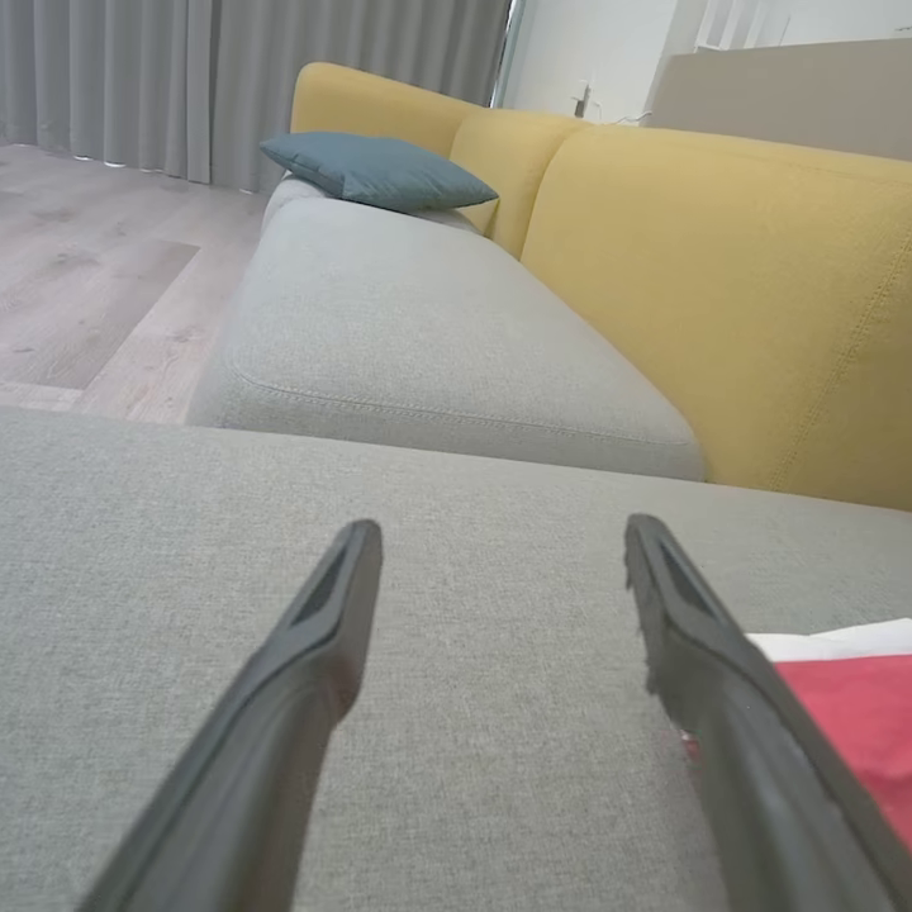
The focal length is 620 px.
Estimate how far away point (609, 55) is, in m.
1.978
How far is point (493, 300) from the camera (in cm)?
91.2
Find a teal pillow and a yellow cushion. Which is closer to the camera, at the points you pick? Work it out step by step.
Teal pillow: pixel (383, 172), depth ~ 153.8 cm
Yellow cushion: pixel (829, 289), depth ~ 64.5 cm
Compare the depths: 64.5 < 153.8
Closer to the camera: yellow cushion
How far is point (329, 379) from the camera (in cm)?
58.9
